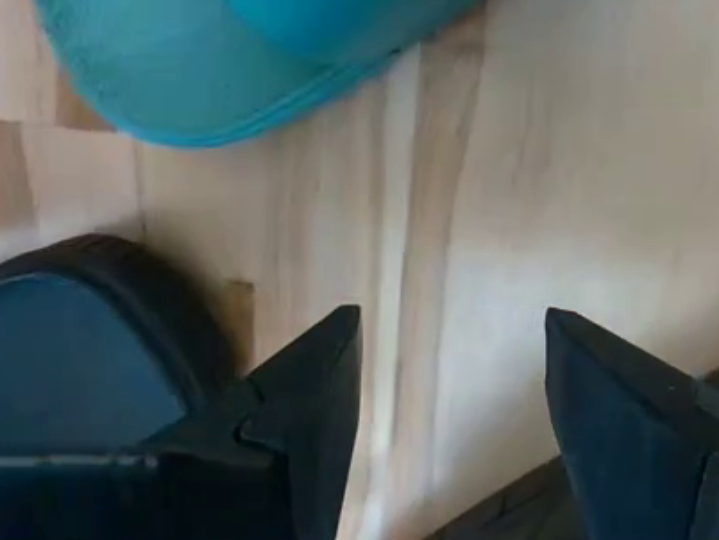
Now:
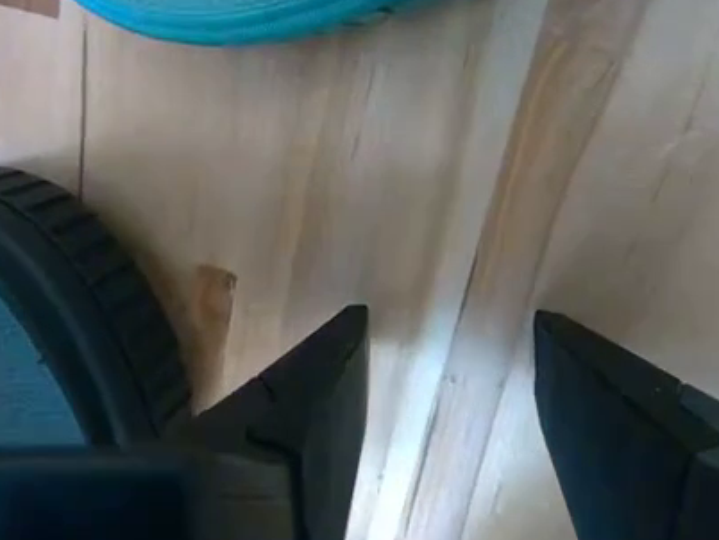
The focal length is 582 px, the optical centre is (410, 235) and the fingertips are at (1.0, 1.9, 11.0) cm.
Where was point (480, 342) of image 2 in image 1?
[420, 298]
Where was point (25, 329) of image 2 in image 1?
[131, 333]
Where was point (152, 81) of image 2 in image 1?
[182, 167]
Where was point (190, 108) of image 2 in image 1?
[208, 181]
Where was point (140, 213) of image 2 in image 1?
[186, 252]
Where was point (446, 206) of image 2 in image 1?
[380, 220]
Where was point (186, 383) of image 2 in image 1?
[234, 363]
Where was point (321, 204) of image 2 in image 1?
[301, 231]
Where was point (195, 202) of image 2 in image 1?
[223, 241]
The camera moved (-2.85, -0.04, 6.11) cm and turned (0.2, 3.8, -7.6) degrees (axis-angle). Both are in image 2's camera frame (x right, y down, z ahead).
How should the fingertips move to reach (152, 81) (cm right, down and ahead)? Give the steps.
Same point in image 1: (182, 167)
Lens distortion: small
Without the rotation = (182, 167) rotated by (-0.2, -3.8, 7.6) degrees = (148, 134)
Disparity in y = 134 - 81 = 53 px
Pixels from centre = 134 - 235 = -101 px
Depth = (focal length · move down - pixels from centre · move ahead) / disparity = (582 · (-0.04) - (-101) · 6.11) / 53 = (-23.28 - (-617.11)) / 53 = 593.83 / 53 = 11.2 cm
Right of the camera = (x - centre x) · depth / focal length = (152 - 410) · 11.2 / 582 = -5.0 cm
Down from the camera = (y - centre y) · depth / focal length = (81 - 235) · 11.2 / 582 = -3.0 cm
From the fingertips = (right, down, depth) - fingertips = (-5.0, -3.0, 11.2) - (1.0, 1.9, 11.0) = (-6.0, -4.9, 0.2) cm
Between the fingers? no
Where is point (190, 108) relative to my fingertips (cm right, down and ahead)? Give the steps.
Same point in image 1: (208, 181)
Lens distortion: small
Without the rotation = (208, 181) rotated by (-0.2, -3.8, 7.6) degrees = (173, 152)
Disparity in y = 152 - 108 = 44 px
Pixels from centre = 152 - 235 = -83 px
Depth = (focal length · move down - pixels from centre · move ahead) / disparity = (582 · (-0.04) - (-83) · 6.11) / 44 = (-23.28 - (-507.13)) / 44 = 483.85 / 44 = 11.0 cm
Right of the camera = (x - centre x) · depth / focal length = (190 - 410) · 11.0 / 582 = -4.2 cm
Down from the camera = (y - centre y) · depth / focal length = (108 - 235) · 11.0 / 582 = -2.4 cm
From the fingertips = (right, down, depth) - fingertips = (-4.2, -2.4, 11.0) - (1.0, 1.9, 11.0) = (-5.2, -4.3, 0.0) cm
Between the fingers? no
